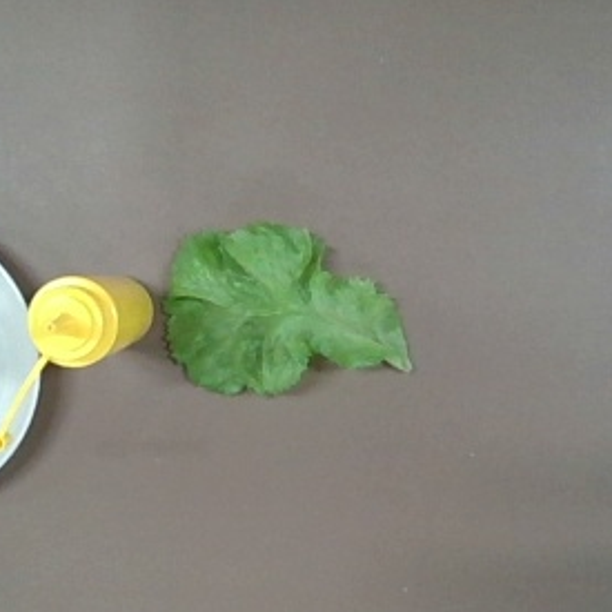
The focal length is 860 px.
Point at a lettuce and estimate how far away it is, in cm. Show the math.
Location: (279, 308)
Endpoints: (165, 325), (383, 291)
Size in the image = √((383 - 165)² + (325 - 291)²) = 221 px
Physical size ≈ 14.4 cm
Depth = focal length · physical size / size in the image = 860 · 14.4 / 221 = 56.0 cm
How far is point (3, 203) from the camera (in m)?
0.58
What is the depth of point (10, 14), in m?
0.57
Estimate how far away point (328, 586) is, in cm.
59.9
